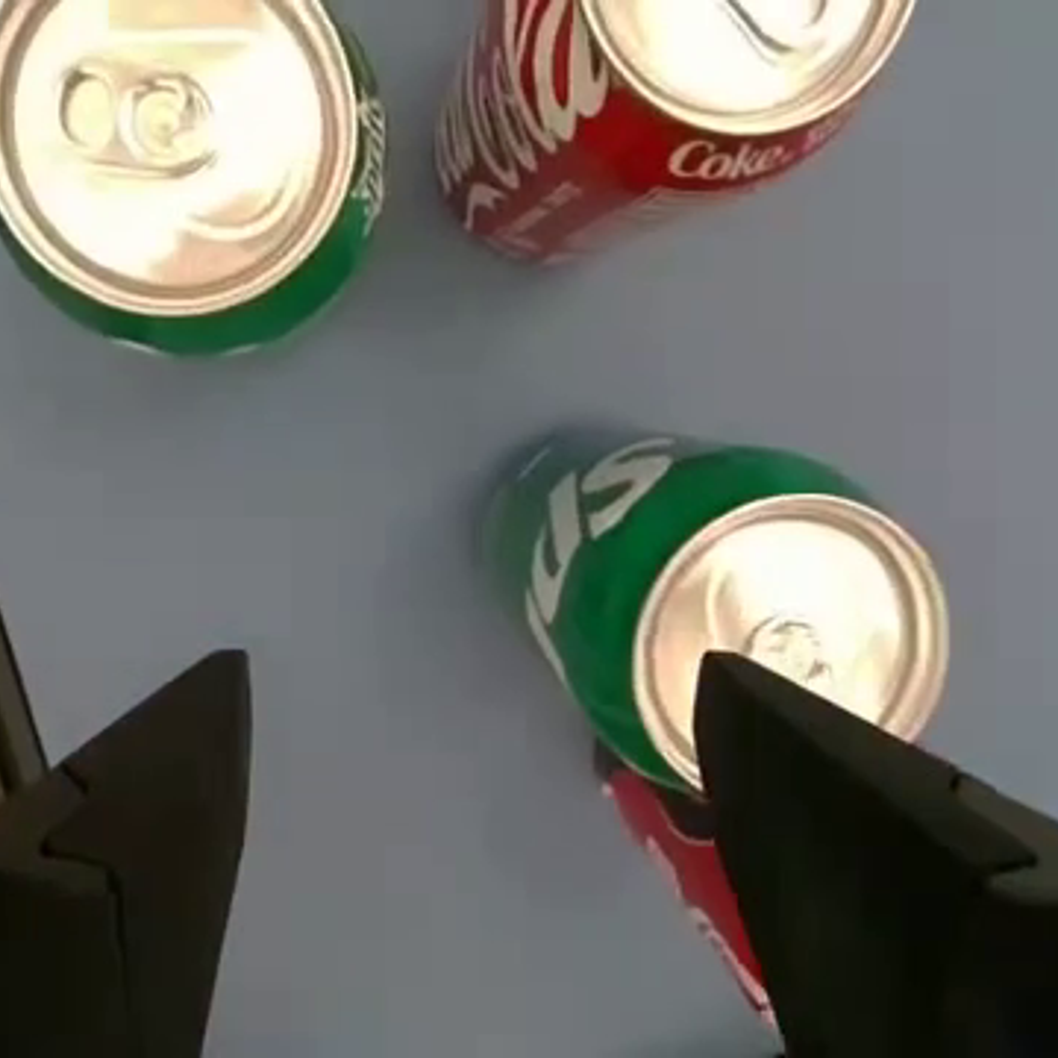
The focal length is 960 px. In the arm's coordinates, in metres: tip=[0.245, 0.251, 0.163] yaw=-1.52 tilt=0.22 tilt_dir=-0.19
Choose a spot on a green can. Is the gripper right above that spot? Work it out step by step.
Green can: pixel (739, 621)
Where the gripper would land: (404, 520)
Offset right in the image ~ 0.047 m
Offset up in the image ~ -0.002 m
Image right, in the arm's axes = (cos(yaw), sin(yaw)) = (cos(-1.52), sin(-1.52)) = (0.051, -0.999)
Image up, in the arm's axes = (-sin(yaw), cos(yaw)) = (0.999, 0.051)
Move = offset right * image right + offset up * image up = 0.047 * (0.051, -0.999) + (-0.002) * (0.999, 0.051) = (0.000, -0.047) m
Goal = tip + move = (0.245, 0.251) + (0.000, -0.047) = (0.245, 0.204) m
Length of the move = sqrt(0.000**2 + (-0.047)**2) = 0.047 m
Lined up (within 0.02 m)? 0.047 >= 0.02, so no
